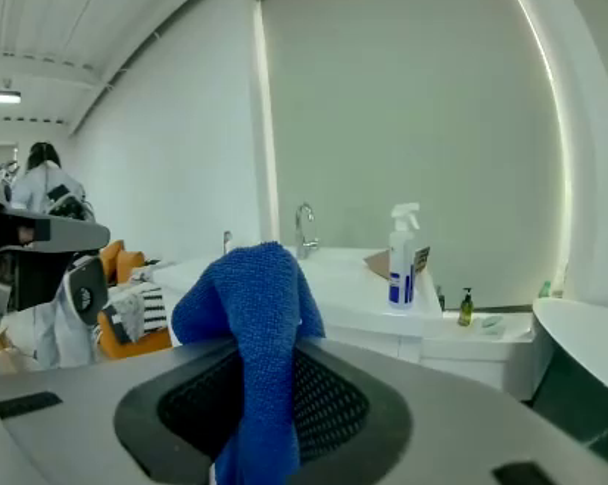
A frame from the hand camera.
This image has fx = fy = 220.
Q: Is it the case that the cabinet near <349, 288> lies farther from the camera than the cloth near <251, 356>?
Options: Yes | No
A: Yes
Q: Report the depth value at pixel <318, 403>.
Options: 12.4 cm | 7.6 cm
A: 7.6 cm
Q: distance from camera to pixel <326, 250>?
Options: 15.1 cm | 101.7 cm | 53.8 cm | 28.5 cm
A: 101.7 cm
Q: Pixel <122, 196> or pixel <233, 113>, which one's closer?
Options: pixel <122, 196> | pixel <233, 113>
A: pixel <233, 113>
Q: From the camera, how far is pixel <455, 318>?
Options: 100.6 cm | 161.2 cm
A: 100.6 cm
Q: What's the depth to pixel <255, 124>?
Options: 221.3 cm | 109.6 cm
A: 109.6 cm
